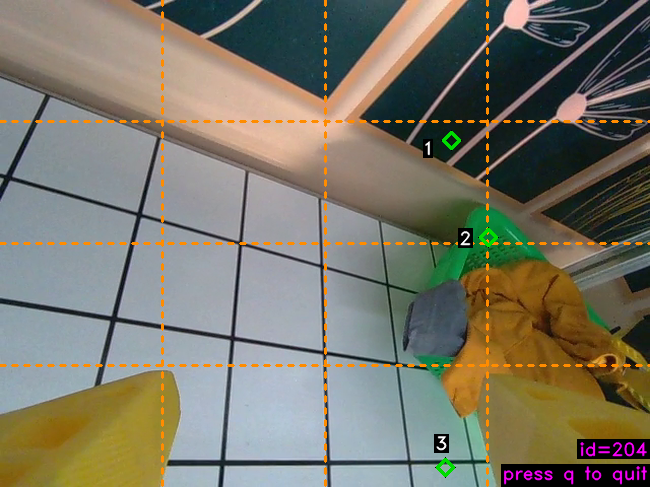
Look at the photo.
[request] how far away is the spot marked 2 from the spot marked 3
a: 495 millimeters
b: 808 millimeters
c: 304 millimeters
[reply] c
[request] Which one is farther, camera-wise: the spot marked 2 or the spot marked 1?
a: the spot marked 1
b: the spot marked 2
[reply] b
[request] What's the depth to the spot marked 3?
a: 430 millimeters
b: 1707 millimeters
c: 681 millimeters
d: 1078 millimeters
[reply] a
